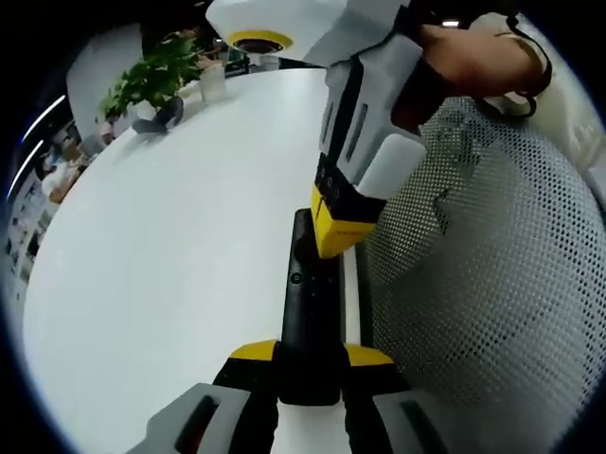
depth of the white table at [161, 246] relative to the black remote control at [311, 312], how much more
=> 43 millimetres
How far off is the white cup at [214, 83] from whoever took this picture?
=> 430 millimetres
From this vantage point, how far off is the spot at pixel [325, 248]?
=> 120 millimetres
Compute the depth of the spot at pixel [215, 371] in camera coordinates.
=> 109 millimetres
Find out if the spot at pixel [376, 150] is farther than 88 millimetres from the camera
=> Nope
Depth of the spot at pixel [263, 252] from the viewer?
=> 164 millimetres
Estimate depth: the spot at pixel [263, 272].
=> 154 millimetres
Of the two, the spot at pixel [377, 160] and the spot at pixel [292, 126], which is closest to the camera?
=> The spot at pixel [377, 160]
